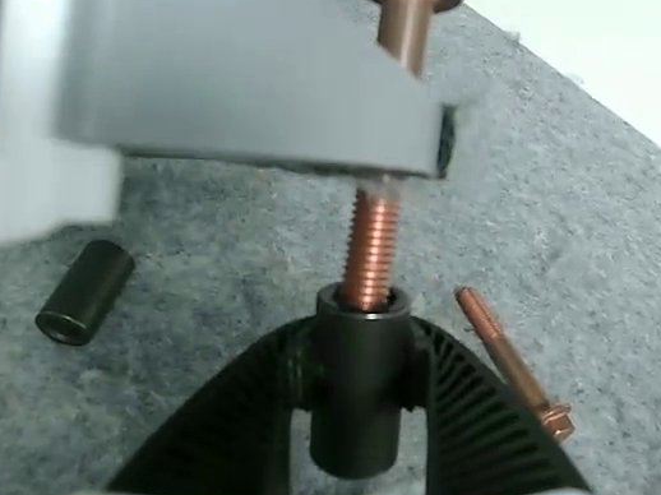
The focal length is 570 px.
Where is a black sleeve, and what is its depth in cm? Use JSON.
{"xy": [359, 388], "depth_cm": 11.4}
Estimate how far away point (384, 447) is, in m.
0.120
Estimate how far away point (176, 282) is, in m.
0.219
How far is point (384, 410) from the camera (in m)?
0.117
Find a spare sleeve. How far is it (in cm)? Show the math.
Location: (86, 290)
Edge pixels: (54, 341), (119, 245)
Apparent size = sqrt((119 - 54)^2 + (341 - 245)^2) = 116 px
True size ≈ 3.8 cm
Depth = focal length * true size / apparent size = 570 * 3.8 / 116 = 18.7 cm
